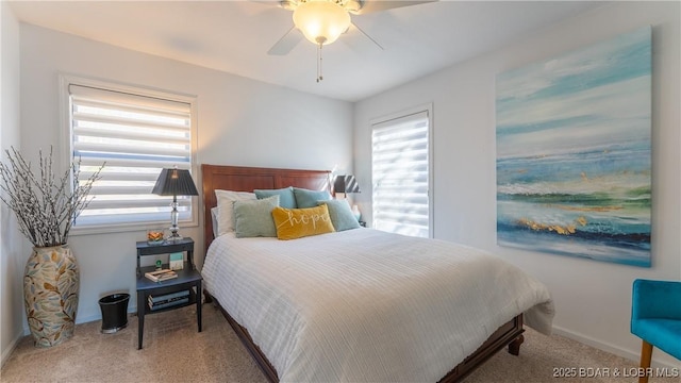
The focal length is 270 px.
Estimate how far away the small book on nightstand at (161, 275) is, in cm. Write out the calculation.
Edge pixels: (146, 278), (175, 272)
Physical span ~ 25.6 cm
Span in pixels = sqrt((175 - 146)**2 + (278 - 272)**2) = 30 px
Distance from the camera = focal length * physical span / span in pixels = 270 * 25.6 / 30 = 230.4 cm
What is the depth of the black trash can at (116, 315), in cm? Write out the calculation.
Edge pixels: (113, 293), (113, 332)
Physical span ~ 33.9 cm
Span in pixels = 332 - 293 = 39 px
Distance from the camera = focal length * physical span / span in pixels = 270 * 33.9 / 39 = 234.7 cm
